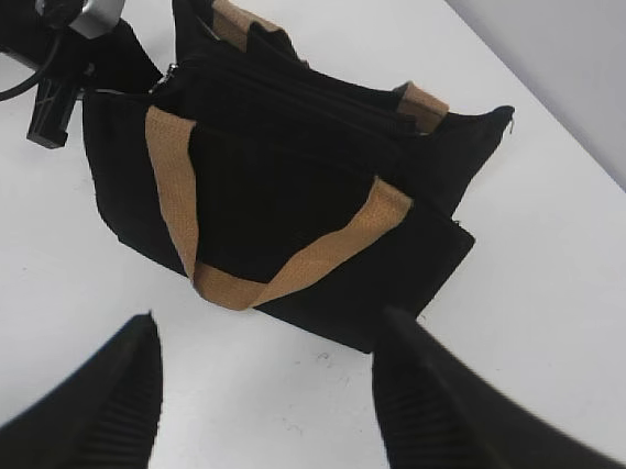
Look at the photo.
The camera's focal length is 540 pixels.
In the pointing direction, the distance still to close between the jaws and the bag seen at (285, 210) is 0.199 metres.
The left/right gap between the gripper fingers and the bag seen at (285, 210) measures 0.012 metres right.
